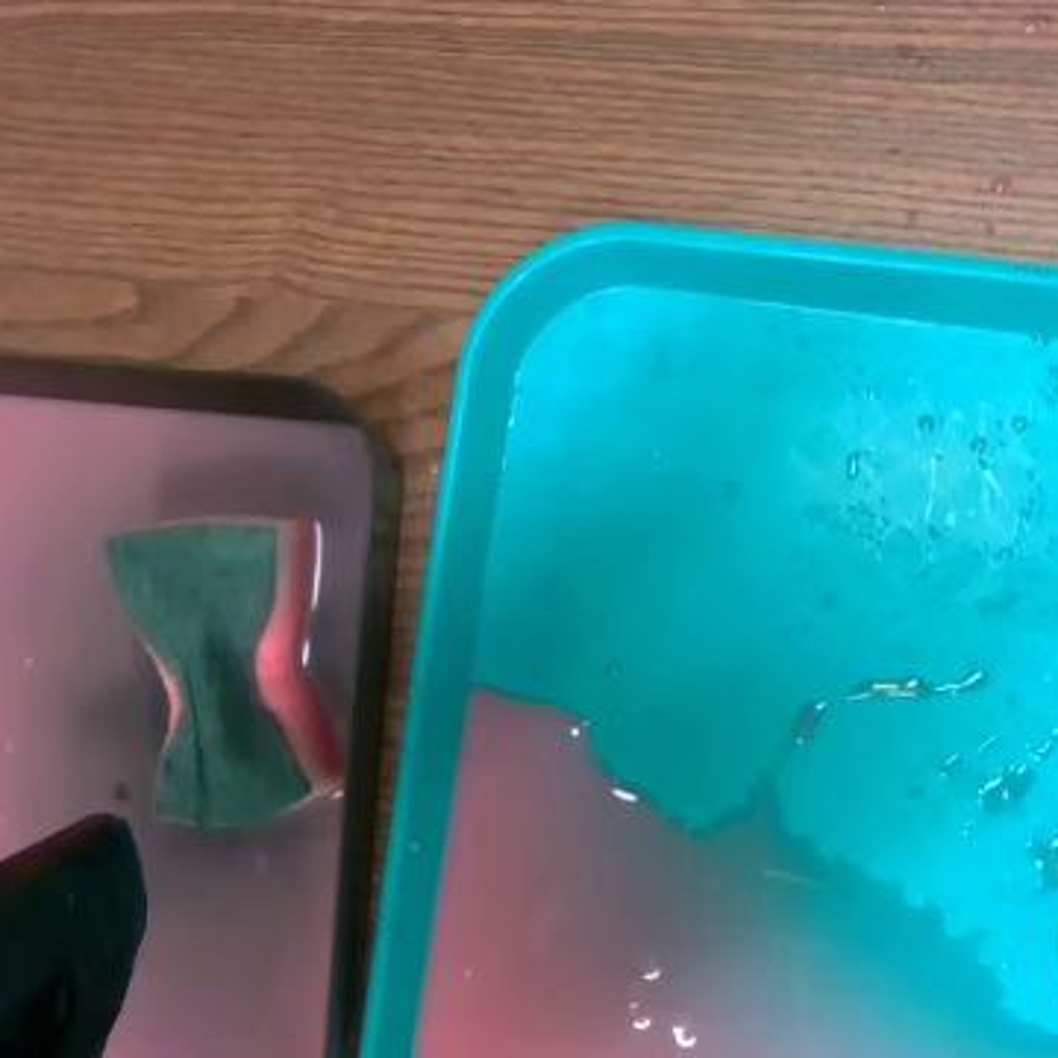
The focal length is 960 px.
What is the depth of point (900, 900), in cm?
27.7
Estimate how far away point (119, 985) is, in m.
0.09
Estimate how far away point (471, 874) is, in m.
0.29
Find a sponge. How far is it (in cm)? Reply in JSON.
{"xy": [213, 577], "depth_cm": 27.6}
